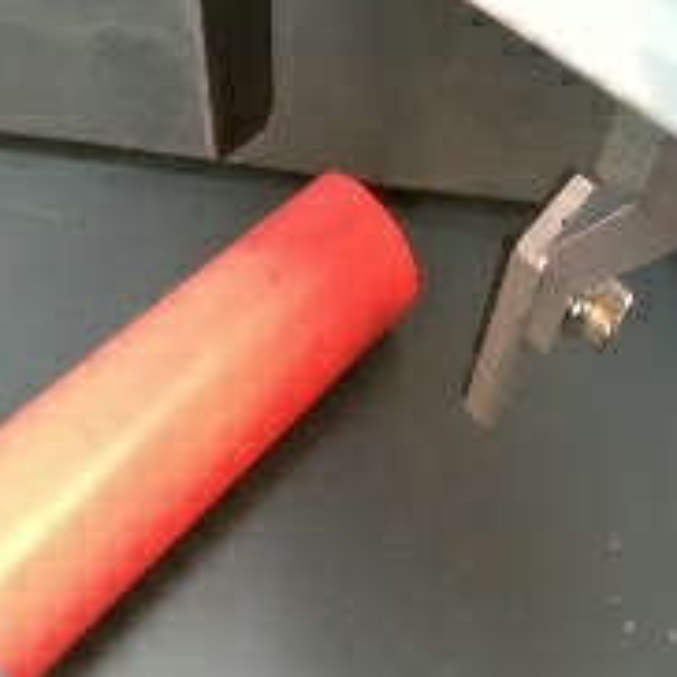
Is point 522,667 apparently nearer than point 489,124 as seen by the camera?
Yes

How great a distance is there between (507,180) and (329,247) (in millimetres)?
99

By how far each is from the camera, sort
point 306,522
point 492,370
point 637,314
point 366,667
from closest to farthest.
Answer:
1. point 492,370
2. point 366,667
3. point 306,522
4. point 637,314

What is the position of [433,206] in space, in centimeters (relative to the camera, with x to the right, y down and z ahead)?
(4.1, -4.3, 25.8)

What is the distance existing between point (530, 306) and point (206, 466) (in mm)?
94

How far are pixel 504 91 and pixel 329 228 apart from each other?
100 millimetres

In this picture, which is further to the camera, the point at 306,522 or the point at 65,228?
the point at 65,228

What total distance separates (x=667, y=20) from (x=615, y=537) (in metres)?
0.153

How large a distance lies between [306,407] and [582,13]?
0.132 meters

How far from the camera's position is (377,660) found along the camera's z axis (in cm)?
16.4

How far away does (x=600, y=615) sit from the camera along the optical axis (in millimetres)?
175

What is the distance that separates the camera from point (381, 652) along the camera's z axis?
0.541 feet

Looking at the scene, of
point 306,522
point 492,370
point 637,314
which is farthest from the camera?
point 637,314

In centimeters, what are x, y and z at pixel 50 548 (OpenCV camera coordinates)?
(-7.1, 3.9, 14.0)

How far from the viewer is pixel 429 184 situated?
0.252m

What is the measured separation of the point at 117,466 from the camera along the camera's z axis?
0.150 meters

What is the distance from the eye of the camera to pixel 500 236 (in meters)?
0.252

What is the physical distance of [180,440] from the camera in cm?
15.8

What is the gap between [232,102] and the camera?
0.160 meters

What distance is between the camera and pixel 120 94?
24.9 centimetres

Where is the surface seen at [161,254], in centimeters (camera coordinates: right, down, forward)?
(-7.2, -2.5, 23.4)

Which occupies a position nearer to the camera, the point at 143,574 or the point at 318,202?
the point at 143,574

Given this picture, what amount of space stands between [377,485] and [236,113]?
97 mm
